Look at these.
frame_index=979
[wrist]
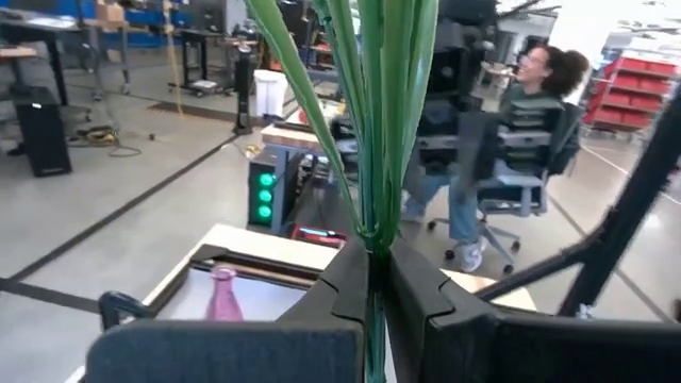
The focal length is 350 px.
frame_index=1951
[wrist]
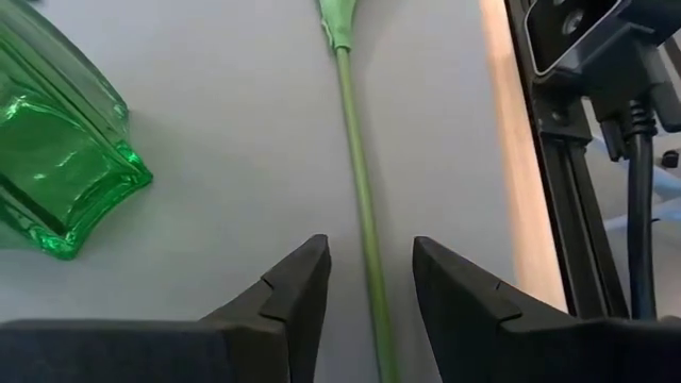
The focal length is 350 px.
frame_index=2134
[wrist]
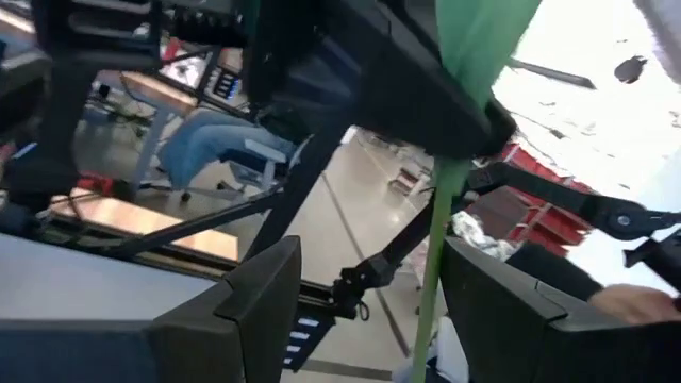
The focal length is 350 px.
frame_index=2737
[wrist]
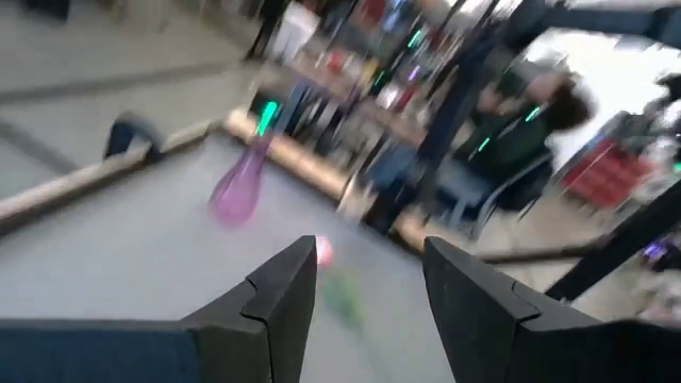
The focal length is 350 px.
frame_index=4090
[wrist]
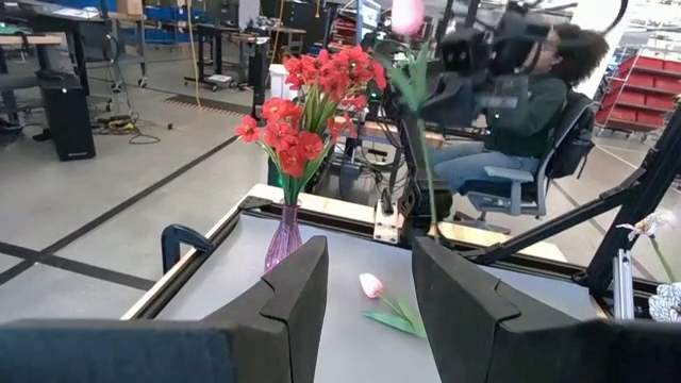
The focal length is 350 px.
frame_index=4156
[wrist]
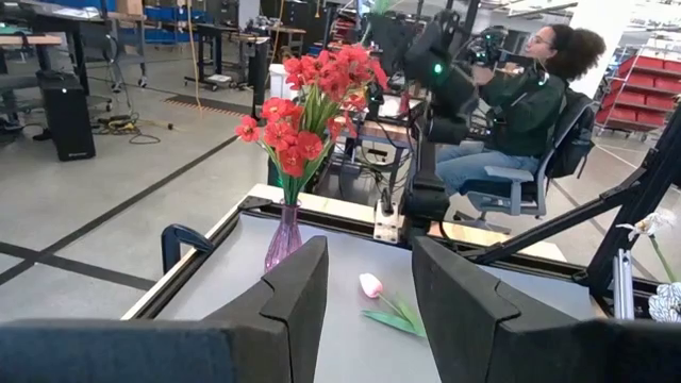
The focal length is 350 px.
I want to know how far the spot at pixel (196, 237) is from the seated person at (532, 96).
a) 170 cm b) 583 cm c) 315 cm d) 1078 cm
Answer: a
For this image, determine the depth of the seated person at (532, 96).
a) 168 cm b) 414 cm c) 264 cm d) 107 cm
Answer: a
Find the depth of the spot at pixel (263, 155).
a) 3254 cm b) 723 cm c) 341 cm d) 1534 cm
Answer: c
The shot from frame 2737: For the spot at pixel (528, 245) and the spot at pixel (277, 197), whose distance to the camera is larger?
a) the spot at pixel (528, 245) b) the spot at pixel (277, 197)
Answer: a
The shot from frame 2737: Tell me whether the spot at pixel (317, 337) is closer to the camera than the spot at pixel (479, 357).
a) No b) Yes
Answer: a
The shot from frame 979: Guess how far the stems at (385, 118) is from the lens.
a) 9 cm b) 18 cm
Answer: a
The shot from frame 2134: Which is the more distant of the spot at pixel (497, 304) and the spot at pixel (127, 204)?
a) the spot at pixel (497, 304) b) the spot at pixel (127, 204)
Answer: b
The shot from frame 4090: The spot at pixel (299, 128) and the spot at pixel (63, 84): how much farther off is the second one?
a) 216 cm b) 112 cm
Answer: a
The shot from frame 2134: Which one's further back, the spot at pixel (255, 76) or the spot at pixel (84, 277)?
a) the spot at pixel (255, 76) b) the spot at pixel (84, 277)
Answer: b
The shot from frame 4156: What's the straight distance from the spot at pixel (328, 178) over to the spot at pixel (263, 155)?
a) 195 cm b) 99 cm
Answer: b
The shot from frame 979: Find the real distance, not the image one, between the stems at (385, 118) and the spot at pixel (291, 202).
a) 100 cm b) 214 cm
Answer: b
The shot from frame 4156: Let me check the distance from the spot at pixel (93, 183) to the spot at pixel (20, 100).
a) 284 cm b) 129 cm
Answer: b
